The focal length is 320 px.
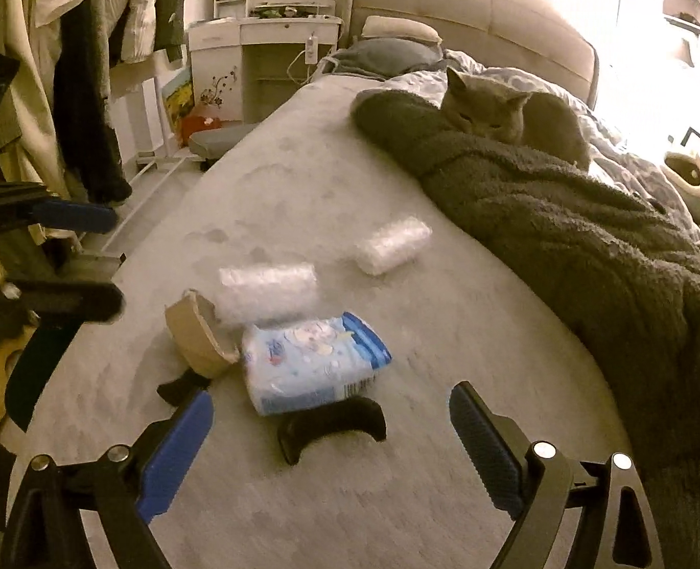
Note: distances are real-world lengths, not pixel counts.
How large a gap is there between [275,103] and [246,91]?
0.643 feet

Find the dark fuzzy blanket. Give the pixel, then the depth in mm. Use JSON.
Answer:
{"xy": [561, 240], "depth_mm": 218}

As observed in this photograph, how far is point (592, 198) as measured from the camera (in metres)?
0.276

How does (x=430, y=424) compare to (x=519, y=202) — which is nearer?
(x=430, y=424)

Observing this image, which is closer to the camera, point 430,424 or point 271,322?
point 430,424

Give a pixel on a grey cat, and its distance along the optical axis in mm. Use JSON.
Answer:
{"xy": [509, 112], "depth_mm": 297}

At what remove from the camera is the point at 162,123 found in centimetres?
104.8

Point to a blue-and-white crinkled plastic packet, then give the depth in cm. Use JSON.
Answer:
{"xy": [313, 365], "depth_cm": 14.7}

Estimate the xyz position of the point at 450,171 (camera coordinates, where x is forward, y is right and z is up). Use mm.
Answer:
(307, 108, 120)

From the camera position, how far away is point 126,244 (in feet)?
2.771

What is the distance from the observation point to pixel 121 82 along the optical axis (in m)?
0.752

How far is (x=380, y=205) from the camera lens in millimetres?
310

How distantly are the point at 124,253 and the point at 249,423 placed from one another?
2.838 feet

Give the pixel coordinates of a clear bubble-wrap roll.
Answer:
(270, 286)

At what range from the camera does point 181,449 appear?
74mm

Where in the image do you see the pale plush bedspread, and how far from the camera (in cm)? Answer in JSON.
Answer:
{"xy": [310, 505], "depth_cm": 12.2}

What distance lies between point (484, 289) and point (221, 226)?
0.231 m

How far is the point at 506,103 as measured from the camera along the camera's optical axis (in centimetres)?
29.2

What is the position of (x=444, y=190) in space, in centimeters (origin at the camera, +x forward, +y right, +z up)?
(31.1, 10.0, 9.9)

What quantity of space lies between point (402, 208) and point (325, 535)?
0.284 m

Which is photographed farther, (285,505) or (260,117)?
(260,117)

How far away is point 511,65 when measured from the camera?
1.199 meters
